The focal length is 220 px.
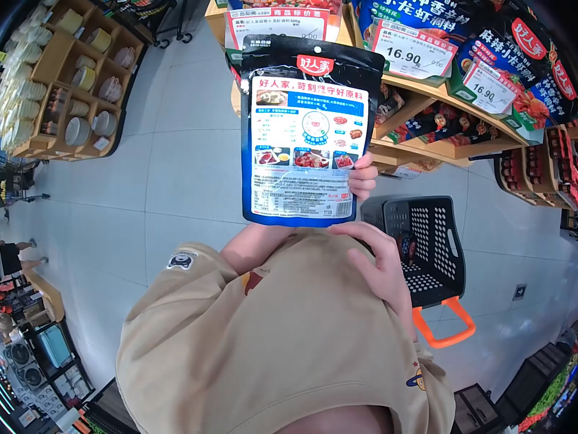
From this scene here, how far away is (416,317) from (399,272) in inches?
23.73

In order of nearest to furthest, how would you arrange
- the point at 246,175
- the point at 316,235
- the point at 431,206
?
the point at 246,175 < the point at 316,235 < the point at 431,206

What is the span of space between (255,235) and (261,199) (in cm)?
8.2

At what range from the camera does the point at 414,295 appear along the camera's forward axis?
0.830 metres

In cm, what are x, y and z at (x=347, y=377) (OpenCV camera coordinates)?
(4.8, 12.7, 13.8)

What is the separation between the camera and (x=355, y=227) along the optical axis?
0.858ft

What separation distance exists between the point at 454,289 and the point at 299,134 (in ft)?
3.252

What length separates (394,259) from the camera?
9.59 inches

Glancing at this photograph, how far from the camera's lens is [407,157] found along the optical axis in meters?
0.935

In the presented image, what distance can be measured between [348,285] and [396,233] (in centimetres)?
120.7

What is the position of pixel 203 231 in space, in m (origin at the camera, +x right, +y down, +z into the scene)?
(-0.619, 0.103, 1.519)

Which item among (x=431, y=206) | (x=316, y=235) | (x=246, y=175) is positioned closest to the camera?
(x=246, y=175)

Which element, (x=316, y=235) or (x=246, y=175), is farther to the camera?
(x=316, y=235)

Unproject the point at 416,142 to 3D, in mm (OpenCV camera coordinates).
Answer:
(457, -268, 668)

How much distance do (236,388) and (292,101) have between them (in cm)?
30.2

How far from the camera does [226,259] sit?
348 mm

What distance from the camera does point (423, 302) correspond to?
2.471ft

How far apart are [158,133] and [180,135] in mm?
211

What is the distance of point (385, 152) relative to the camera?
974 mm

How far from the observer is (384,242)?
0.250 meters

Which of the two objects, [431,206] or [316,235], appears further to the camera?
[431,206]

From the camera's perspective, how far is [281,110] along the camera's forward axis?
0.826ft
